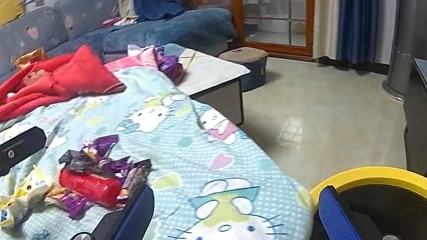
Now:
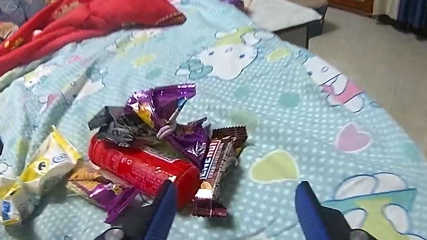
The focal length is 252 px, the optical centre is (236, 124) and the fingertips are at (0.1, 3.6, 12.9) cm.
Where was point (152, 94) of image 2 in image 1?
[96, 142]
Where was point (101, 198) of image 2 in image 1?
[66, 202]
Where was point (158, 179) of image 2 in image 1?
[98, 188]
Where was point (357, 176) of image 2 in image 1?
[214, 181]
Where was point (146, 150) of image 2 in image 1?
[92, 174]
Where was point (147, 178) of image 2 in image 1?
[92, 189]
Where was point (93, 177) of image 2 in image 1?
[61, 191]
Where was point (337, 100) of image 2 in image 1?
[218, 138]
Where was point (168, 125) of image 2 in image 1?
[104, 159]
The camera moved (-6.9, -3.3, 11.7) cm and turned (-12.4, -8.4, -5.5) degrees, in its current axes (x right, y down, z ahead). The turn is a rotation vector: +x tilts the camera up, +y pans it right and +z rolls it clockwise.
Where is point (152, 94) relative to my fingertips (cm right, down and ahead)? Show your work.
In image 1: (96, 142)
Lens distortion: too large to triangulate
Depth ≈ 18.9 cm
Right of the camera ≈ -6.6 cm
Down from the camera ≈ -2.3 cm
Offset = (right, down, depth) − fingertips = (-6.6, -2.3, 18.9) − (0.1, 3.6, 12.9) = (-6.7, -5.9, 6.0) cm
Is that point where the fingertips would close? no
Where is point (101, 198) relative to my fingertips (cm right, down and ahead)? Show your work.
In image 1: (66, 202)
Lens distortion: too large to triangulate
Depth ≈ 15.0 cm
Right of the camera ≈ -9.3 cm
Down from the camera ≈ 5.1 cm
Offset = (right, down, depth) − fingertips = (-9.3, 5.1, 15.0) − (0.1, 3.6, 12.9) = (-9.4, 1.5, 2.1) cm
Is that point where the fingertips would close? no
